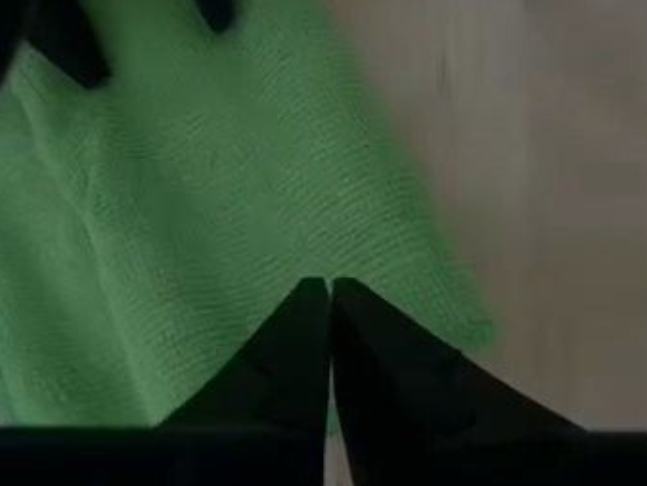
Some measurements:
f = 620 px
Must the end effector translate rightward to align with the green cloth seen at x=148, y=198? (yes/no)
No.
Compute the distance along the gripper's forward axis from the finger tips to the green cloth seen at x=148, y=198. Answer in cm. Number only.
6.3
